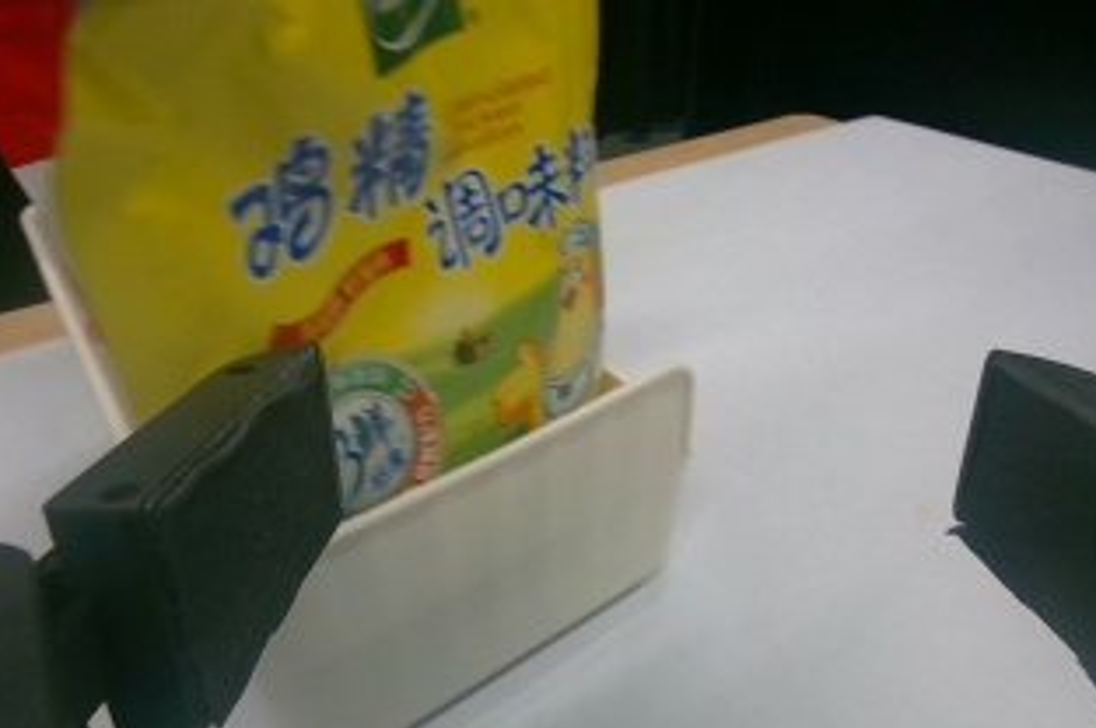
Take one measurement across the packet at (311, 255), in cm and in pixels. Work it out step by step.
Actual size ≈ 12.1 cm
Edges: (71, 255), (600, 255)
Size in the image = 600 − 71 = 529 px
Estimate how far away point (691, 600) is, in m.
0.245
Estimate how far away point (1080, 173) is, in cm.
57.3
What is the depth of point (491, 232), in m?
0.178
